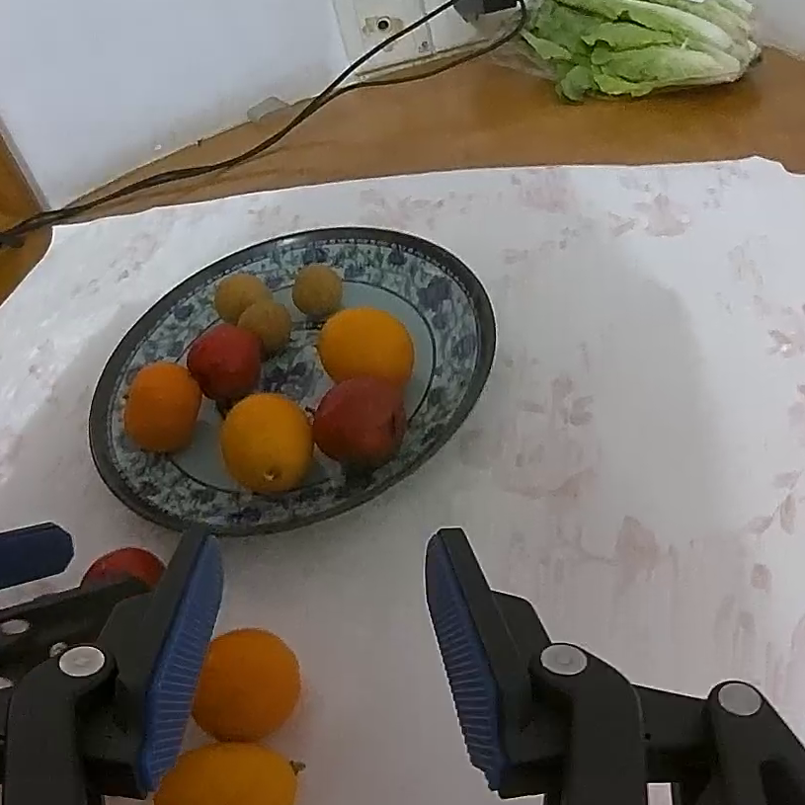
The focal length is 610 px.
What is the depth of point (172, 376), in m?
0.230
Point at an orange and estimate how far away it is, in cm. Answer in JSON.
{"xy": [224, 797], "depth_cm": 12.8}
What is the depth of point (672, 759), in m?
0.060
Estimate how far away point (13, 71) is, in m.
0.446
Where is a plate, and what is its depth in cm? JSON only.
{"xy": [405, 276], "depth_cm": 27.7}
